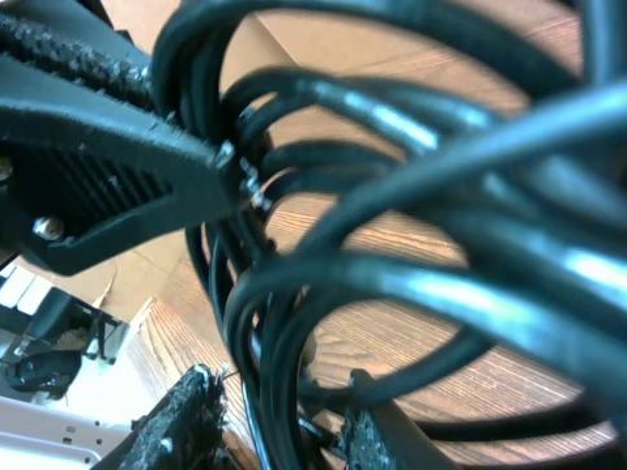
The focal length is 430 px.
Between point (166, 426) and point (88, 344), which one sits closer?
point (166, 426)

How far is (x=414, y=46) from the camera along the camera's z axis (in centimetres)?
80.2

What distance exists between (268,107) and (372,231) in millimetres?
556

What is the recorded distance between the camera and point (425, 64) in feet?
2.520

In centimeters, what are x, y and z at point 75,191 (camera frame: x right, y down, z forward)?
(-6.0, -1.1, 10.3)

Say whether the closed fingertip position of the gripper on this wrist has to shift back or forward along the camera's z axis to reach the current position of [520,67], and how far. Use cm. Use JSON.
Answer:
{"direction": "back", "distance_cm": 3.6}

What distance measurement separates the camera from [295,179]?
80mm

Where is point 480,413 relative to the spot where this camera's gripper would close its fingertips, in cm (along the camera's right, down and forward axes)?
(15.9, 13.0, 30.3)

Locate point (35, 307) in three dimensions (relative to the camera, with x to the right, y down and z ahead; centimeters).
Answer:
(-86.9, 22.7, 126.8)

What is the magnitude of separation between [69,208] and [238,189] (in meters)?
0.055

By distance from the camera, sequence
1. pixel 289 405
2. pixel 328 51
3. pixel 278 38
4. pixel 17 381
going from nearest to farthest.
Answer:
1. pixel 289 405
2. pixel 328 51
3. pixel 278 38
4. pixel 17 381

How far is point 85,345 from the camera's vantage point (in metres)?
3.180

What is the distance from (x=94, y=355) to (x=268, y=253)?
365.6 centimetres

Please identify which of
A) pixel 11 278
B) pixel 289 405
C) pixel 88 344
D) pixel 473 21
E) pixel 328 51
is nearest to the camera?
pixel 473 21

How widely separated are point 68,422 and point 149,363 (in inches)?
18.89

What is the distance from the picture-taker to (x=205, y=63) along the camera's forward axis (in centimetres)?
6.9

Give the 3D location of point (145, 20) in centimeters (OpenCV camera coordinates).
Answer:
(-38.3, -49.1, 93.7)

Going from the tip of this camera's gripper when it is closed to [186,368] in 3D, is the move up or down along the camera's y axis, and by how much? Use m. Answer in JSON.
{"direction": "down", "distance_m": 0.208}

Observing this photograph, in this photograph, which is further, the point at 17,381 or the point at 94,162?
the point at 17,381

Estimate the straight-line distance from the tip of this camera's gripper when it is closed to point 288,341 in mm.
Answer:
11

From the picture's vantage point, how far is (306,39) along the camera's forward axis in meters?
0.978

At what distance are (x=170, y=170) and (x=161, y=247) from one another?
3.155 ft

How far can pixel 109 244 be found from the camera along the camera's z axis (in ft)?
0.353

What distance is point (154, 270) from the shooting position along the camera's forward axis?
0.982 m

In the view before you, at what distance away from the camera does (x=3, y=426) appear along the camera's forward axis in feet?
1.158

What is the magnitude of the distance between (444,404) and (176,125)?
1.373 feet

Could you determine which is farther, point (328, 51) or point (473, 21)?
point (328, 51)
